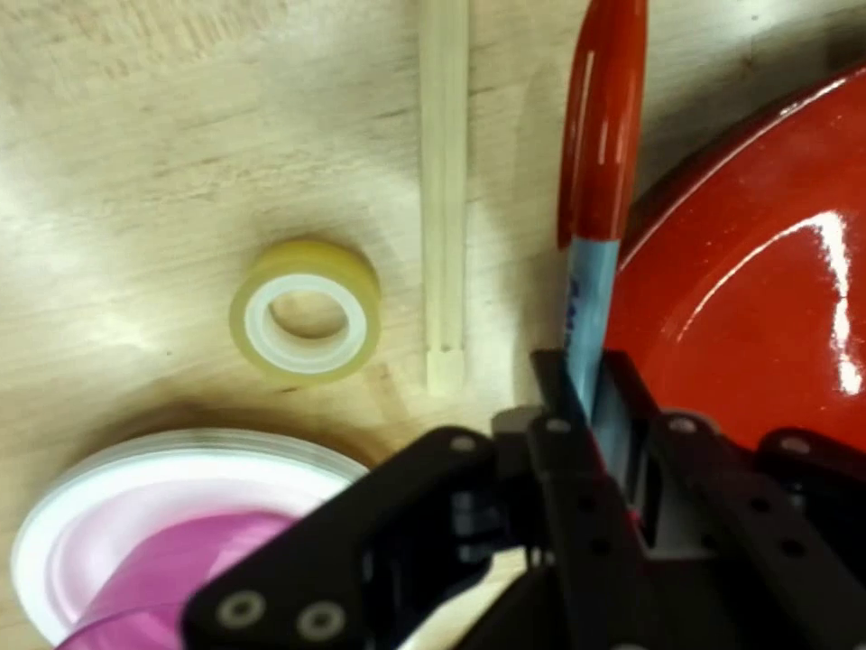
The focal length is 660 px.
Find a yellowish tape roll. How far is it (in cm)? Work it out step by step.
Location: (304, 264)
Endpoints: (230, 312), (379, 312)
Size in the image = 379 − 230 = 149 px
Real size ≈ 4.5 cm
Distance = focal length × real size ÷ size in the image = 660 × 4.5 ÷ 149 = 19.9 cm
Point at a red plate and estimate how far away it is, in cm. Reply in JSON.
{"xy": [825, 310], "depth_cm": 22.3}
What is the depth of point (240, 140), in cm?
18.3
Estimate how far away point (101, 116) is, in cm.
17.7
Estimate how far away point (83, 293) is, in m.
0.205
